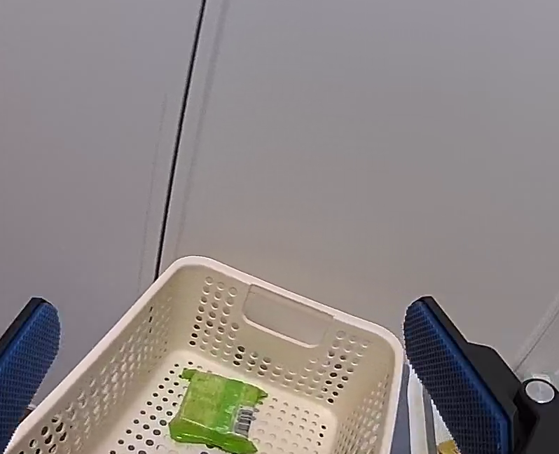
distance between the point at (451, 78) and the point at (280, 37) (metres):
0.14
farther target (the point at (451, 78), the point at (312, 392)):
point at (312, 392)
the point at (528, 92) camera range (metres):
0.31
